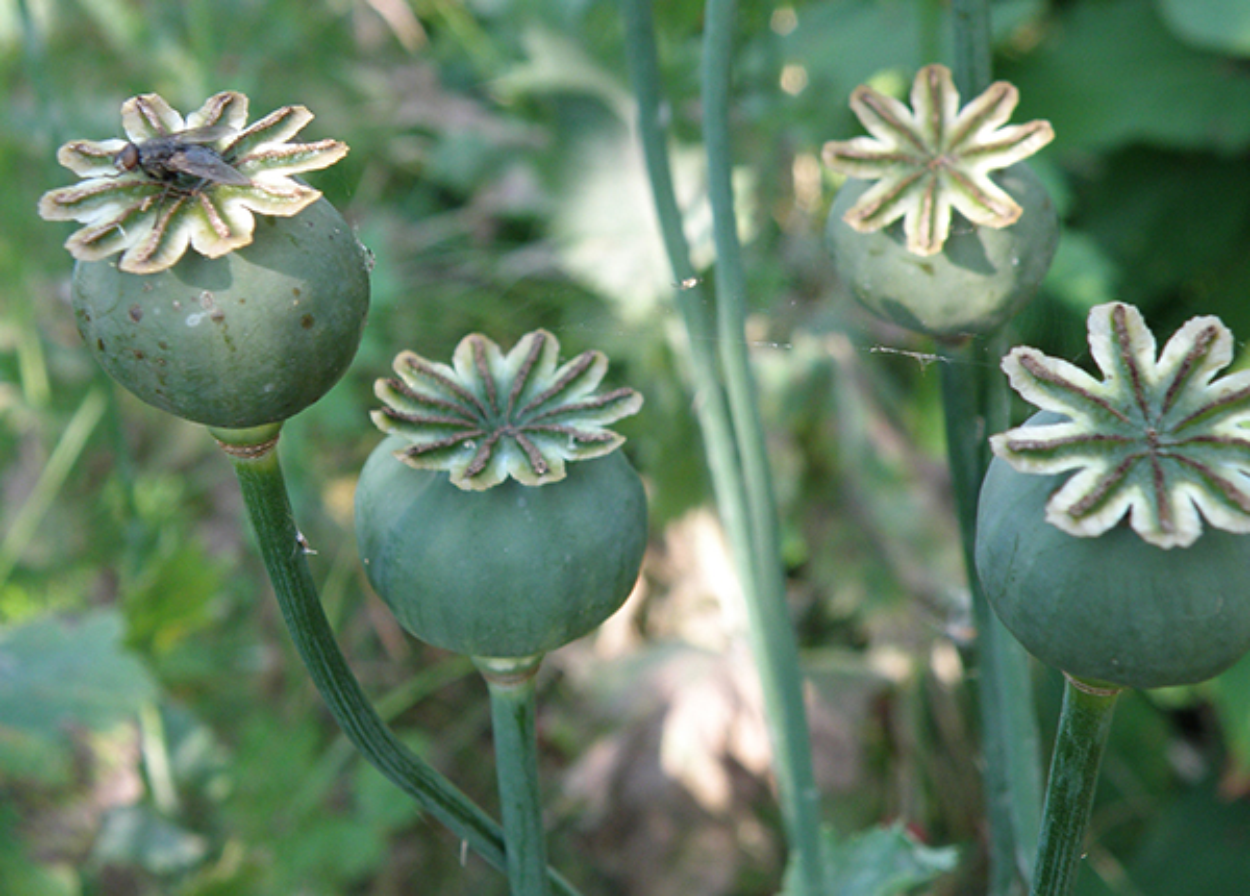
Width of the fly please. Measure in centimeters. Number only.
0.5

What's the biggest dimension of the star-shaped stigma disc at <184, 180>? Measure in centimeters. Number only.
2.7

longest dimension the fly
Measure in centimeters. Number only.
1.2

